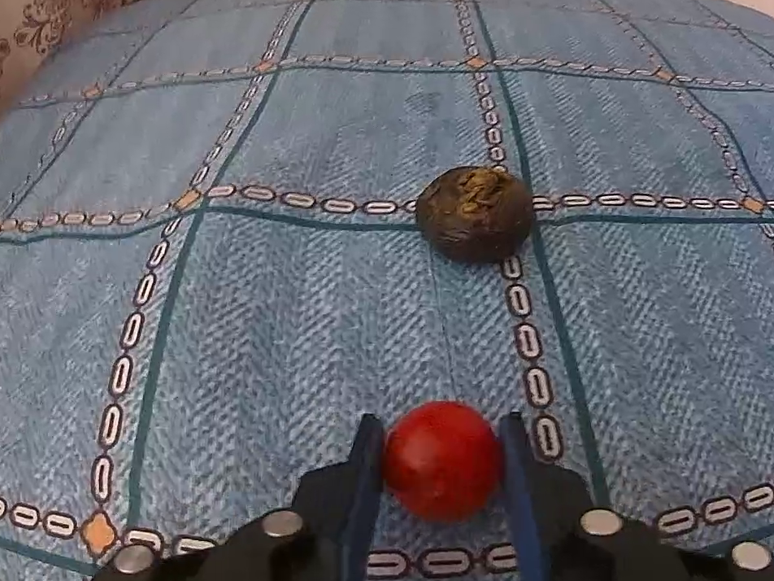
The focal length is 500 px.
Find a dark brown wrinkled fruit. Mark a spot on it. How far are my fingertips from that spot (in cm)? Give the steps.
Where the fingertips would meet: pixel (440, 431), depth ~ 13.1 cm
Dark brown wrinkled fruit: pixel (476, 224), depth ~ 16.2 cm
Ahead = object depth - fingertip depth = 16.2 - 13.1 = 3.1 cm
Right of the fingertips ~ 1.2 cm
Down from the fingertips ~ -6.0 cm
Total distance = sqrt(ahead**2 + right**2 + down**2) = sqrt(3.1**2 + 1.2**2 + (-6.0)**2) = 6.9 cm
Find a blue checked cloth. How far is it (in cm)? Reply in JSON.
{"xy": [284, 334], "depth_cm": 15.0}
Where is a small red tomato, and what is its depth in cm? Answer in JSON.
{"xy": [443, 469], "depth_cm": 10.8}
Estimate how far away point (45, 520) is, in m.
0.101
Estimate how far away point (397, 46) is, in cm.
28.3
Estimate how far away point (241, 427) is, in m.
0.129
